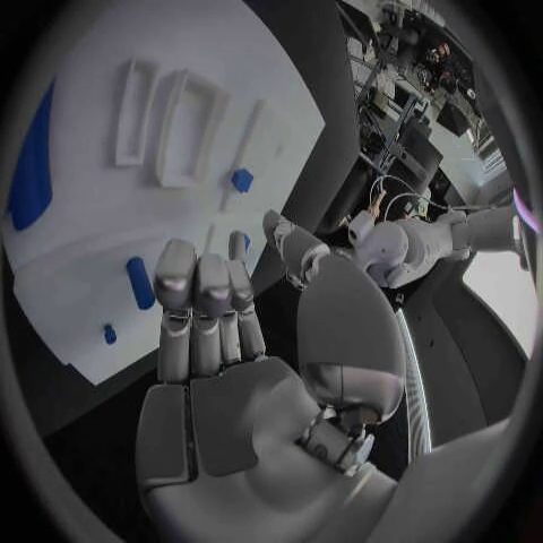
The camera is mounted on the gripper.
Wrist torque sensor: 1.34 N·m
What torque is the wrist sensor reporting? 1.34 N·m
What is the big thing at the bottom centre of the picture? A robotic hand
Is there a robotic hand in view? Yes, a robotic hand is in view.
Of pixel x=175, y=223 and pixel x=220, y=109, which lies nearer to the camera? Pretty sure it's pixel x=220, y=109.
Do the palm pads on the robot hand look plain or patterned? Plain dark grey
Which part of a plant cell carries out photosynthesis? The chloroplast
By what amount is pixel x=156, y=322 deeper than pixel x=143, y=298? Something like 10.1 centimetres.
Please report the distance between the lens and the blue oblong pin located at x=140, y=282. Depth: 10.1 centimetres.
Report the point-to-point distance between pixel x=143, y=298 and the blue oblong pin located at x=140, y=282. Estimated: 1.1 centimetres.
